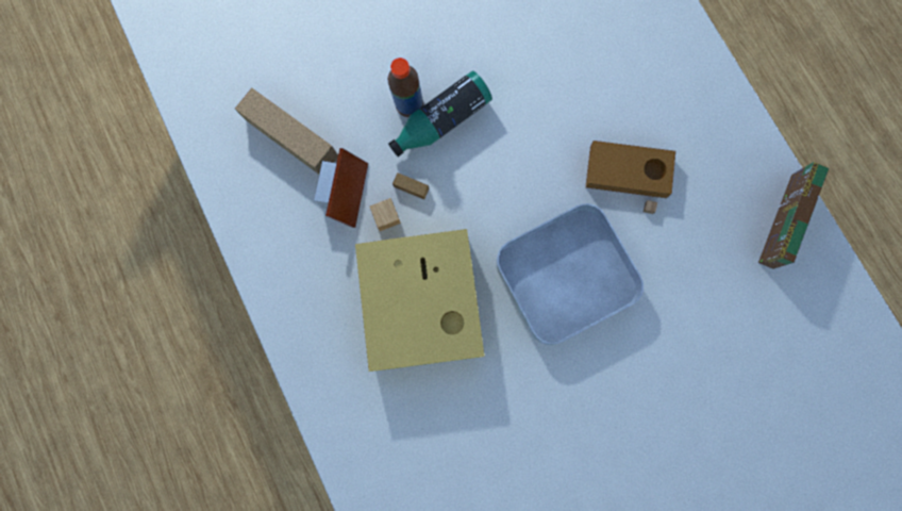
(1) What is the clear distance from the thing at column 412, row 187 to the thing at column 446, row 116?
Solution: About 2.7 cm.
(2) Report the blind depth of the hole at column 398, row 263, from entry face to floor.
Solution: About 0.5 cm.
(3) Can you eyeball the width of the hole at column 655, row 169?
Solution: About 3.9 cm.
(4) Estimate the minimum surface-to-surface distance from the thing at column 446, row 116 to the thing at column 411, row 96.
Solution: About 0.6 cm.
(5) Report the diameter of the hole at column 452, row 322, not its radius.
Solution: About 3.9 cm.
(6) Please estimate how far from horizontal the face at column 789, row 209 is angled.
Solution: About 90 degrees.
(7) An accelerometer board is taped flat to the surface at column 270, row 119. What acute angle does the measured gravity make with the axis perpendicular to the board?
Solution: About 0 degrees.
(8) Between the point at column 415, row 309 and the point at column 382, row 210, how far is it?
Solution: About 19.1 cm.
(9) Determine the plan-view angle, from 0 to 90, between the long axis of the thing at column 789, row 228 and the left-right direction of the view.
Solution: About 66 degrees.
